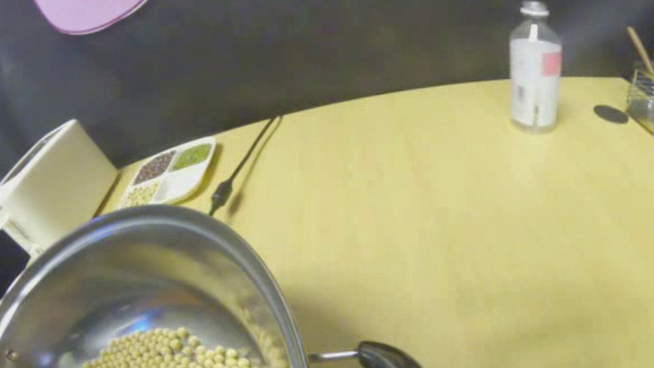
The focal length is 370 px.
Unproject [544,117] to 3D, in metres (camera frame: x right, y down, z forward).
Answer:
(0.266, -0.110, 0.396)

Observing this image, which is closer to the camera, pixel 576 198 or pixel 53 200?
pixel 576 198

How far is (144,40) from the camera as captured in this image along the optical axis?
1.578 feet

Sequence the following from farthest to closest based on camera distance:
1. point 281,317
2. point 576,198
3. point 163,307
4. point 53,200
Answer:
point 53,200 → point 576,198 → point 163,307 → point 281,317

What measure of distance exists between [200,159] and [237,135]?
0.305 feet

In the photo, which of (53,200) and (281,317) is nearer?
(281,317)

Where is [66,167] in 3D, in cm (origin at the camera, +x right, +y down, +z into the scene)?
(-43.3, -6.2, 49.7)

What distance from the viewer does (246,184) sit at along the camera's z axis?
1.590ft

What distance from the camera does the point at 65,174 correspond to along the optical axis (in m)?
0.49

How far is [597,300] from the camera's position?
22.4cm

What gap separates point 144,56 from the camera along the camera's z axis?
50.2 cm

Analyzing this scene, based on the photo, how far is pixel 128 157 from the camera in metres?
0.65

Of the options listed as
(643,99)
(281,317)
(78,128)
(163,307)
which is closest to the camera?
(281,317)

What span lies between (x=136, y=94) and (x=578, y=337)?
0.69 meters

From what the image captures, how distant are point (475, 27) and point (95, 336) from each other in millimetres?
639

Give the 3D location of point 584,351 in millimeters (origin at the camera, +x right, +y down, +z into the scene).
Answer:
(193, 131, 194)

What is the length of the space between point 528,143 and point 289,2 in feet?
1.28

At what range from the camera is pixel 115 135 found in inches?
23.86

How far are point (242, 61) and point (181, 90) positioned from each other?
11.5 centimetres

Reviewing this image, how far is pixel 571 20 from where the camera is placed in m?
0.45

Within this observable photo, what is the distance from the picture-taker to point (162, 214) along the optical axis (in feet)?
0.65

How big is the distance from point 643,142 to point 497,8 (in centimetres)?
30.3
